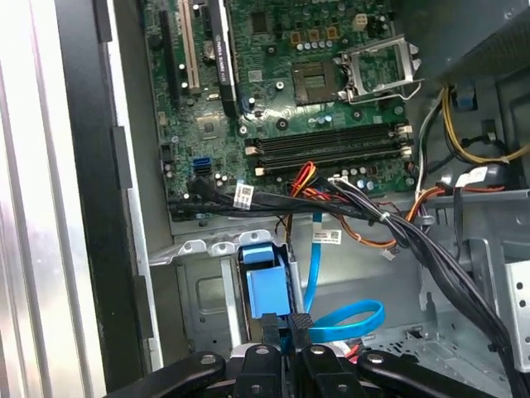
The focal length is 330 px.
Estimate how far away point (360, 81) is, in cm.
31.8
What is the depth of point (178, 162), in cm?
31.5
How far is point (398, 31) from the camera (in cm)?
32.8
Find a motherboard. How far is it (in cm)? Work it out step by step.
Location: (254, 104)
Edge pixels: (155, 100), (395, 94)
Apparent size = sqrt((395 - 155)^2 + (100 - 94)^2) = 240 px
Real size: about 23.3 cm
Depth = focal length * real size / apparent size = 330 * 23.3 / 240 = 32.0 cm
